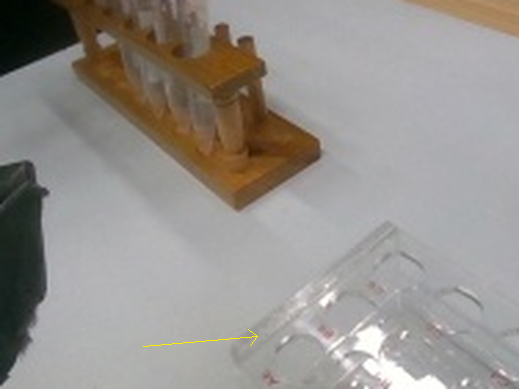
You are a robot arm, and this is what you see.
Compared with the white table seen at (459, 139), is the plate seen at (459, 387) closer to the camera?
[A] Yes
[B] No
[A] Yes

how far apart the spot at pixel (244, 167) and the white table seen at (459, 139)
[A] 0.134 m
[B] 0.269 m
[A] 0.134 m

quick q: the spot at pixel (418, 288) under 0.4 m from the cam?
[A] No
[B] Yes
[B] Yes

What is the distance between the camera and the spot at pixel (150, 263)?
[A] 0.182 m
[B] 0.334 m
[B] 0.334 m

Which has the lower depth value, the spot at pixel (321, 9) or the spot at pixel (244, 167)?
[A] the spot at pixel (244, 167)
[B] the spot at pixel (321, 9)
[A] the spot at pixel (244, 167)

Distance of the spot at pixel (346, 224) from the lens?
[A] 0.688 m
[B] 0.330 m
[B] 0.330 m

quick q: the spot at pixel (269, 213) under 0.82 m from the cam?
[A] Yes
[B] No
[A] Yes

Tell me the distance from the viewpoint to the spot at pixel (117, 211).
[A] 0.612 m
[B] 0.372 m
[B] 0.372 m

